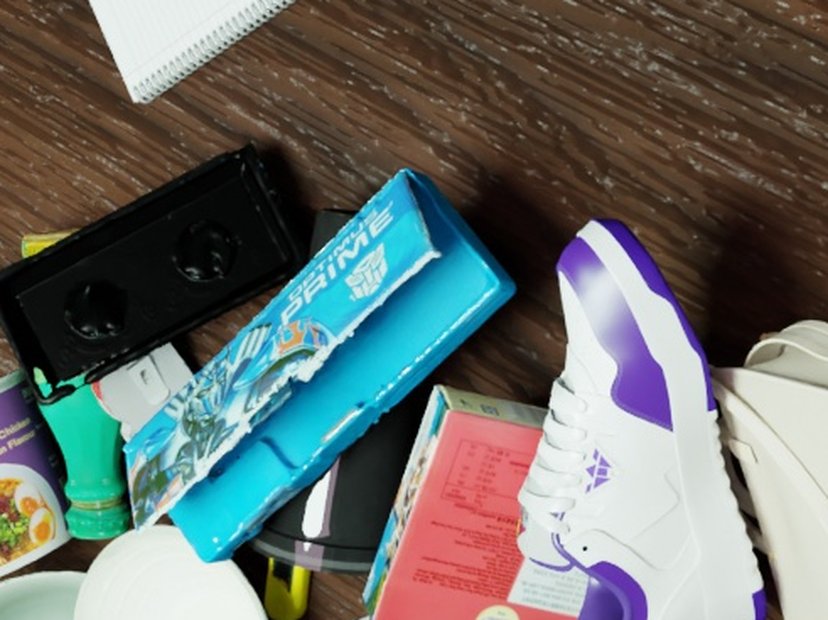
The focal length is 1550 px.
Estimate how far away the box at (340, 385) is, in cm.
85.5
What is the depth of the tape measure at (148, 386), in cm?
102.6
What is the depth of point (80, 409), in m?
1.02
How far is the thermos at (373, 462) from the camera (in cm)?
93.7
